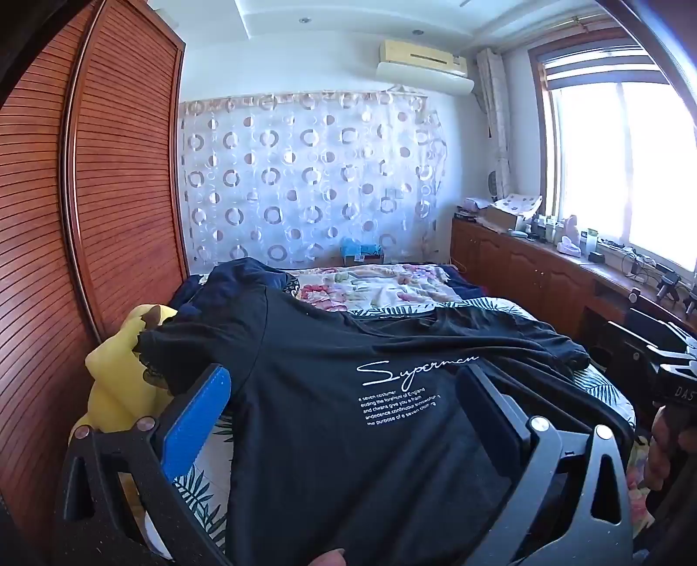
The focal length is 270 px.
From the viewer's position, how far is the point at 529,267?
1.305 meters

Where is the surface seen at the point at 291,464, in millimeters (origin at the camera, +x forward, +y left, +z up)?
(215, 49, -171)

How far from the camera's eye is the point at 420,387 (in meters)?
0.322

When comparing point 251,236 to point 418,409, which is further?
point 251,236

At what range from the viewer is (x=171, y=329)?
30.2cm

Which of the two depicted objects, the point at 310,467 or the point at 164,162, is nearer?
the point at 310,467

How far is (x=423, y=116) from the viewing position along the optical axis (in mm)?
1812

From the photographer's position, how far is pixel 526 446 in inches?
2.08

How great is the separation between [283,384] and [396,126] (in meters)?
2.157

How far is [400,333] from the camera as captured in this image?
445 mm

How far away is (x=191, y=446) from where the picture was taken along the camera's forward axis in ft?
0.225

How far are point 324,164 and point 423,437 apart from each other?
6.583 feet

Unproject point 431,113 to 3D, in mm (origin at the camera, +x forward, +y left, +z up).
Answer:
(1808, -764, 1495)

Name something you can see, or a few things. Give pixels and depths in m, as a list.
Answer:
- bed [392,283]: 1.293 m
- black shirt [331,418]: 0.274 m

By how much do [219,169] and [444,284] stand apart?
182.9 centimetres

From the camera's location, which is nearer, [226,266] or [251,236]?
[226,266]

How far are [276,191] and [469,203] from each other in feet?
5.146

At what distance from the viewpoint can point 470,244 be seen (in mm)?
1922
